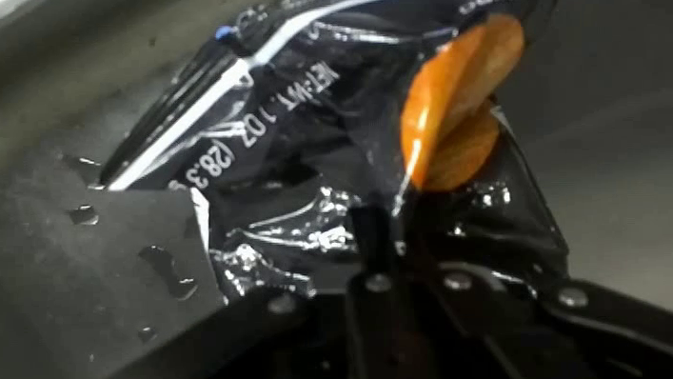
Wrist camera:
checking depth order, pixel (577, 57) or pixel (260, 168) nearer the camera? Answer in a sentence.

Pretty sure it's pixel (260, 168).

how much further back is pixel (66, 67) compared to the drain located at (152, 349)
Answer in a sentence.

I can't see the drain here.

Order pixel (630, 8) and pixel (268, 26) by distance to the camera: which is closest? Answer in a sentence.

Pixel (268, 26) is closer.

